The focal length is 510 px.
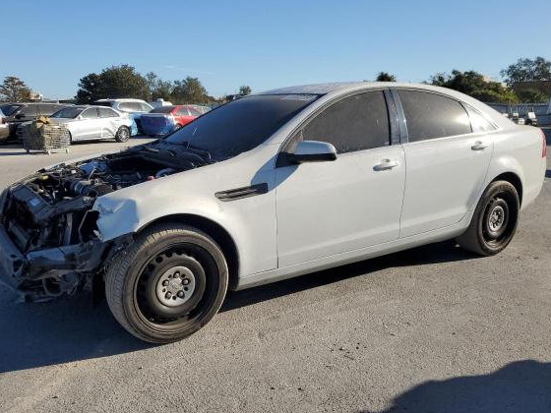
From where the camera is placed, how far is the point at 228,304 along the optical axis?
4068 mm

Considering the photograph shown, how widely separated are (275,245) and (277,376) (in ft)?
3.13

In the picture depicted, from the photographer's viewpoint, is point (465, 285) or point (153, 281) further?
point (465, 285)

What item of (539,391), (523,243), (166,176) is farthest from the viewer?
(523,243)

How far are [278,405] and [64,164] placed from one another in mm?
3158

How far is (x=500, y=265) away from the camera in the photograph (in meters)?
4.89

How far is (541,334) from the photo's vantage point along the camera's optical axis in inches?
138

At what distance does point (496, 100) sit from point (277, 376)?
44.8m

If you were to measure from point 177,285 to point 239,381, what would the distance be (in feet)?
2.50

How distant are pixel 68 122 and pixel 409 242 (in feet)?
52.9

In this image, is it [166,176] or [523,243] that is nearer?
[166,176]

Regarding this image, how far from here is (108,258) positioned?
10.5 ft

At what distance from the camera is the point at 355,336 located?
3.51m

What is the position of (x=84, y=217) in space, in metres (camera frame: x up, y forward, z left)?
(-0.07, 3.33, 1.24)

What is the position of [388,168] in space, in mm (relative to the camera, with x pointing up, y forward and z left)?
(301, 4061, -895)

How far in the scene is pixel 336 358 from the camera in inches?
127

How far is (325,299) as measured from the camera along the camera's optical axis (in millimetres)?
4107

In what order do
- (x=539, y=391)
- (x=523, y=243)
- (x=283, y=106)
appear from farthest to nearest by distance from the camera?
(x=523, y=243), (x=283, y=106), (x=539, y=391)

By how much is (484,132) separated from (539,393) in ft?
8.81

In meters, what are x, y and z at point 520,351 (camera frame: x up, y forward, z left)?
(-0.93, 3.28, -1.57)

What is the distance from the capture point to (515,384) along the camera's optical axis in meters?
2.91

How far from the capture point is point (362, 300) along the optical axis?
4089 millimetres

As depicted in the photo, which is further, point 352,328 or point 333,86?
point 333,86
